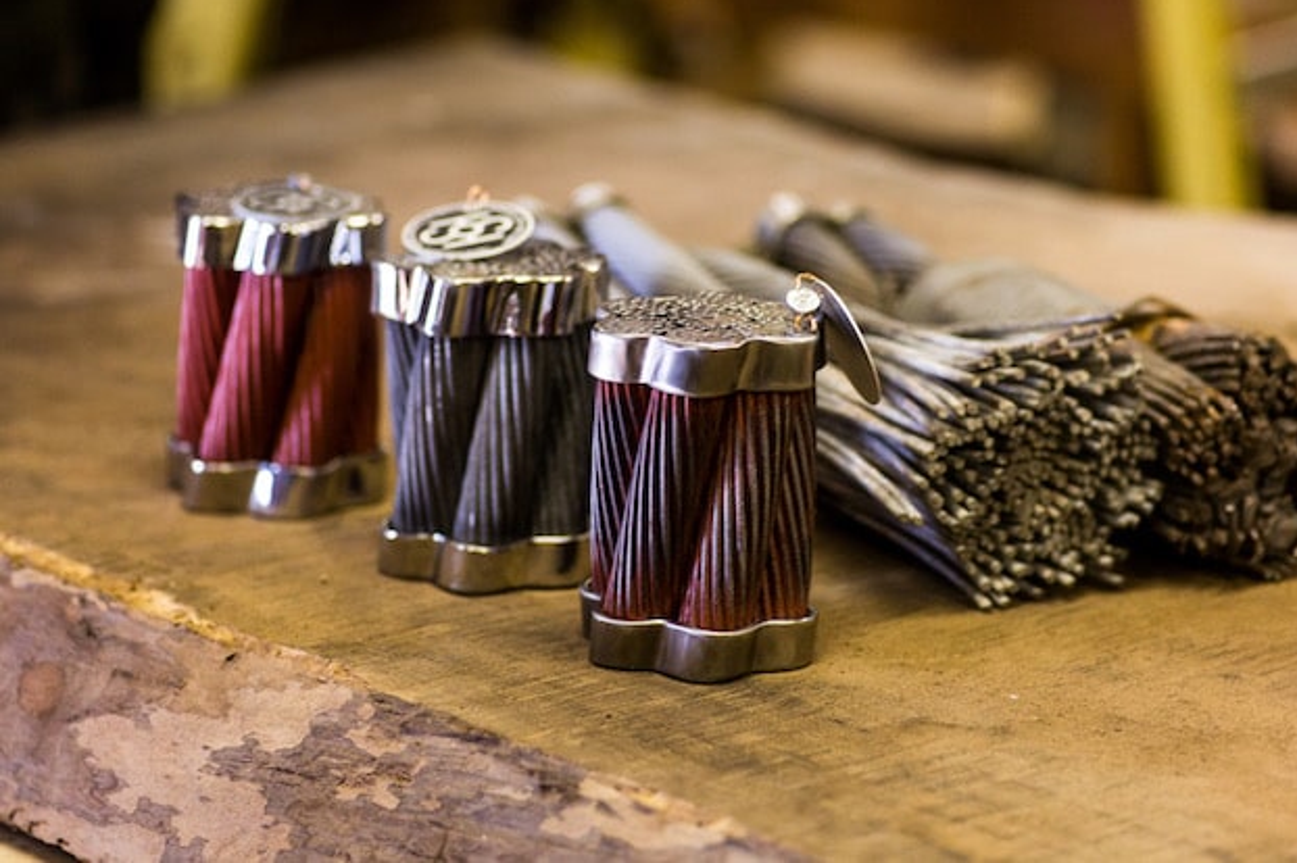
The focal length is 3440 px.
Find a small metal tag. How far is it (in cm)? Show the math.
Pixel: (837, 334)
Edge pixels: (799, 274), (878, 401)
Size in pixels = sqrt((878 - 799)**2 + (401 - 274)**2) = 150 px
True size ~ 4.4 cm
Distance = focal length * true size / size in pixels = 3440 * 4.4 / 150 = 100.9 cm
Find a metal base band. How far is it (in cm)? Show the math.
Pixel: (695, 645)
Edge pixels: (582, 634), (814, 653)
Size in pixels = sqrt((814 - 582)**2 + (653 - 634)**2) = 233 px
True size ~ 6.9 cm
Distance = focal length * true size / size in pixels = 3440 * 6.9 / 233 = 101.9 cm
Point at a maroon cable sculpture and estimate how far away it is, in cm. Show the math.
Pixel: (707, 480)
Edge pixels: (687, 680), (728, 297)
Size in pixels = sqrt((728 - 687)**2 + (680 - 297)**2) = 385 px
True size ~ 11.3 cm
Distance = focal length * true size / size in pixels = 3440 * 11.3 / 385 = 101.0 cm
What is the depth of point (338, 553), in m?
1.123
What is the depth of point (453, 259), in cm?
107.1
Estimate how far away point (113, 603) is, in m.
1.072
